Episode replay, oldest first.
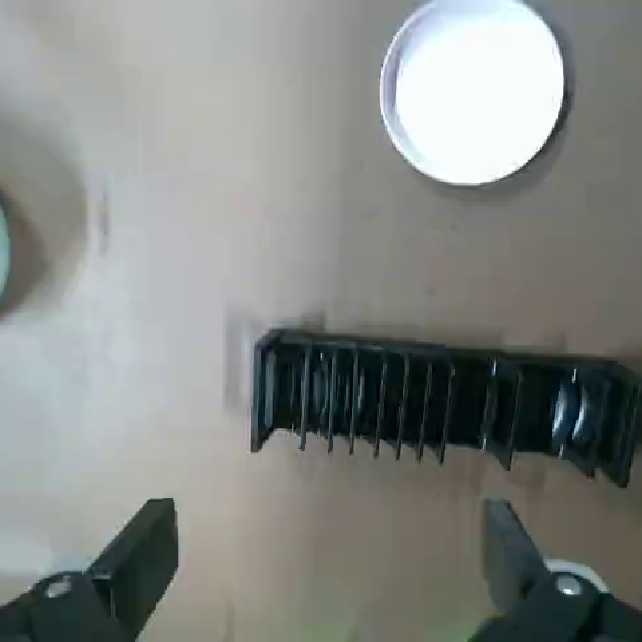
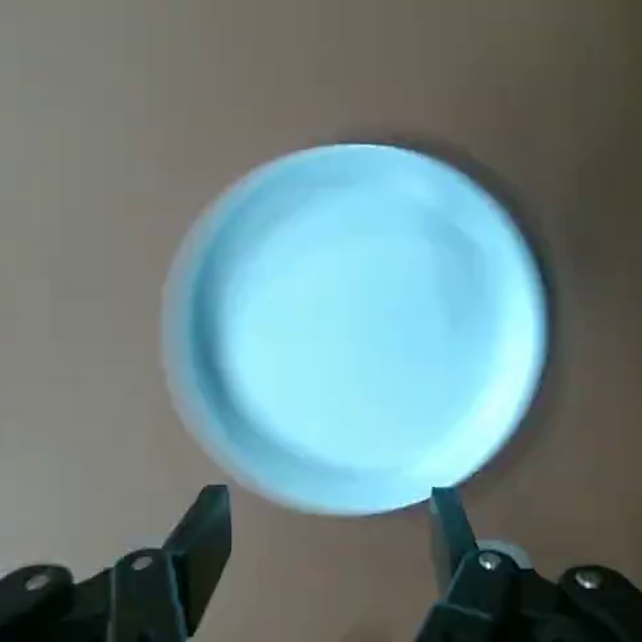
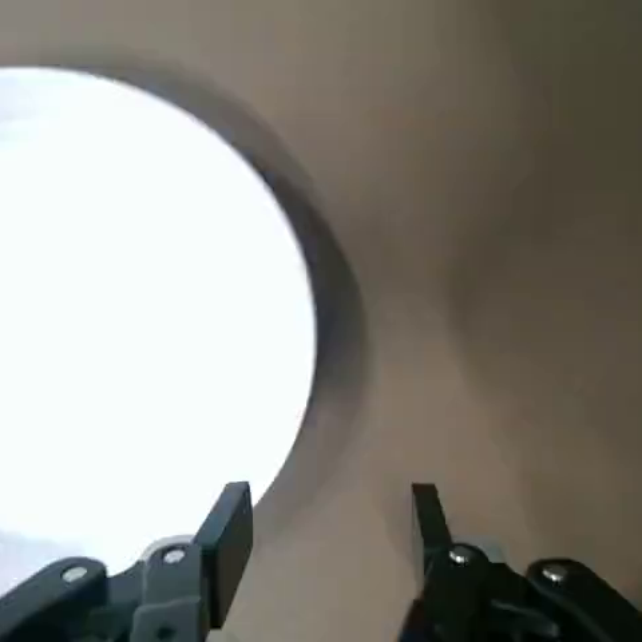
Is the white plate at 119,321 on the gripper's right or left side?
left

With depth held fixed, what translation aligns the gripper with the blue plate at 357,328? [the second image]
right by 0.6 centimetres, up by 3.8 centimetres

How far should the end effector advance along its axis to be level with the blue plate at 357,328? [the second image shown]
roughly 12.3 centimetres

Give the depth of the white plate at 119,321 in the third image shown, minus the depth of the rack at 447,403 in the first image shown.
-36.2 centimetres

